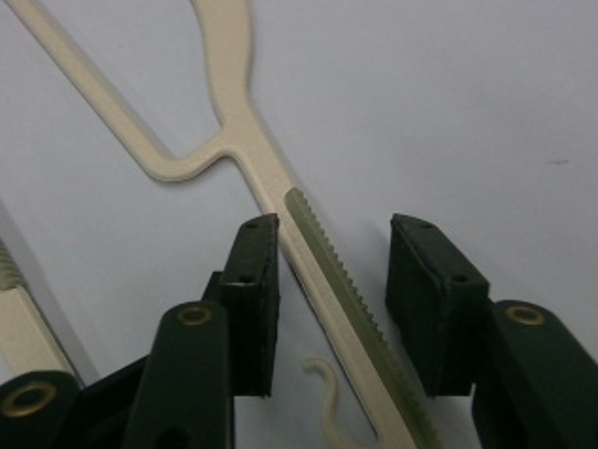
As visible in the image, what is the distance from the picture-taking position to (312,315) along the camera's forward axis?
89mm

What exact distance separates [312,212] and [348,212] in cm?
1.4

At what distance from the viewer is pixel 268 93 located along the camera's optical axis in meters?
0.128

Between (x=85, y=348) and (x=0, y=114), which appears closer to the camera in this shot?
(x=85, y=348)

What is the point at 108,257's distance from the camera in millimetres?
113

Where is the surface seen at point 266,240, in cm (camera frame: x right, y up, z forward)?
(-0.6, -0.3, 8.2)

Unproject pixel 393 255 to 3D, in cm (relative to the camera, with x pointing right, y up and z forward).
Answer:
(2.0, -0.7, 8.7)

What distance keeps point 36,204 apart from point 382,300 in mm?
101

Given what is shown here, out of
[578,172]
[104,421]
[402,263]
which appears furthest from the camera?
[578,172]

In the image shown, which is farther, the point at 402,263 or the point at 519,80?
the point at 519,80

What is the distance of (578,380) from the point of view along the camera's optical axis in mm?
55

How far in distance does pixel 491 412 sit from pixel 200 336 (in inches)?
1.92

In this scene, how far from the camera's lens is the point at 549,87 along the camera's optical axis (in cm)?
12.6

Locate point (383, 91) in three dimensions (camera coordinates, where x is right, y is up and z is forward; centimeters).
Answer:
(2.6, 4.1, 12.7)

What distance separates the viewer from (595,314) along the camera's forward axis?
10.3cm

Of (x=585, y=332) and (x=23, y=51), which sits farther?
(x=23, y=51)

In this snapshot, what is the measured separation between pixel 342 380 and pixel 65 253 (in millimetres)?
83

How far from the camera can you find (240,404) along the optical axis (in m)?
0.083

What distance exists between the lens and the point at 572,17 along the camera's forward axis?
0.441ft

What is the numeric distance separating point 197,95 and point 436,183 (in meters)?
0.078

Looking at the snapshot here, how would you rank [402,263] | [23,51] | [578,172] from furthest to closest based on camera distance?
[23,51], [578,172], [402,263]

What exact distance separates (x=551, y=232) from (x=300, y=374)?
7.9 centimetres

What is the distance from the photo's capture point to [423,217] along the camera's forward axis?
0.112 metres
